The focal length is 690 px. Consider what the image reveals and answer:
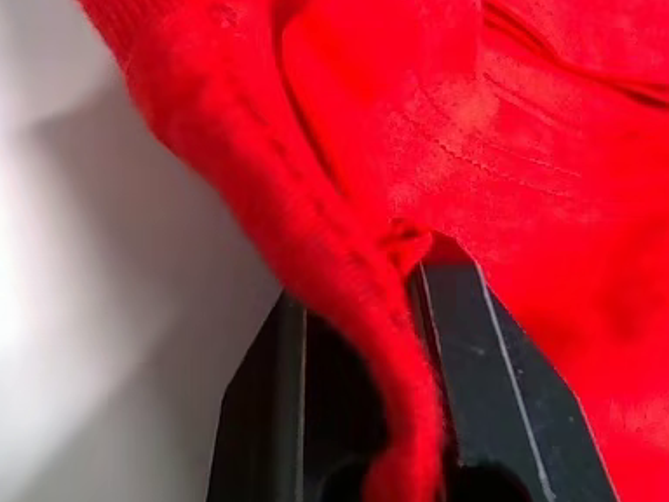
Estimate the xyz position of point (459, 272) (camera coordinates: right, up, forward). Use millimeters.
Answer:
(13, -2, 73)

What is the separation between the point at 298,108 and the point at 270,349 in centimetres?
3.0

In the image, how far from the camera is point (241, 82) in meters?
0.066

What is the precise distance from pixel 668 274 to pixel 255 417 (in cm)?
8.8

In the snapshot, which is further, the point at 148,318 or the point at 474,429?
the point at 148,318

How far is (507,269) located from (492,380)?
47 mm

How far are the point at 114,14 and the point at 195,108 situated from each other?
15 mm

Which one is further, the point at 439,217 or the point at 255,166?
the point at 439,217

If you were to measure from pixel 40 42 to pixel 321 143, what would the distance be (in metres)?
0.040

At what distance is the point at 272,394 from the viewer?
63mm

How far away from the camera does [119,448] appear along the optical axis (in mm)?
79

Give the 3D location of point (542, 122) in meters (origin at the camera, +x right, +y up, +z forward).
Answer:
(0.040, 0.025, 0.130)

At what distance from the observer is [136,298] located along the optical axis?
8.5 centimetres

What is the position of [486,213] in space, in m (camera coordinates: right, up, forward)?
(0.024, 0.006, 0.109)

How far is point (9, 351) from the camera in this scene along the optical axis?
7.6 cm

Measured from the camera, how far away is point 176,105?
0.064 meters

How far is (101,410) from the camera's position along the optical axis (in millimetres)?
79

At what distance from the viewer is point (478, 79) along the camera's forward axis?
0.390 ft

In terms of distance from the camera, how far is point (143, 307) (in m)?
0.085

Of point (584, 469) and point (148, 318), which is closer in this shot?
point (584, 469)

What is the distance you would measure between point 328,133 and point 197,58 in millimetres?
23
